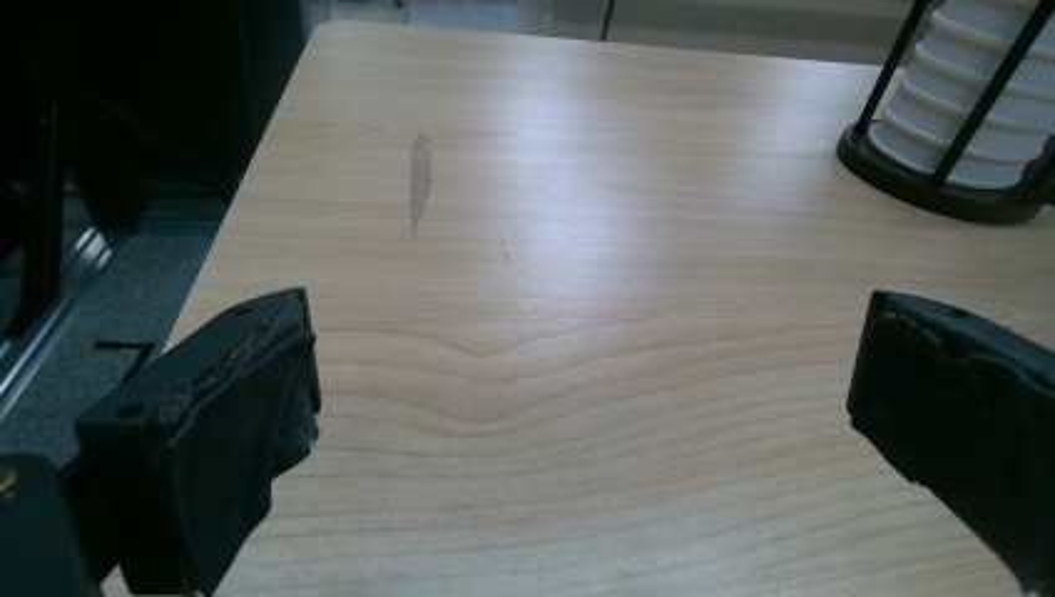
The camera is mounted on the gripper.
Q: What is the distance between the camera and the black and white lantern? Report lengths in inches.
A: Around 10.7 in
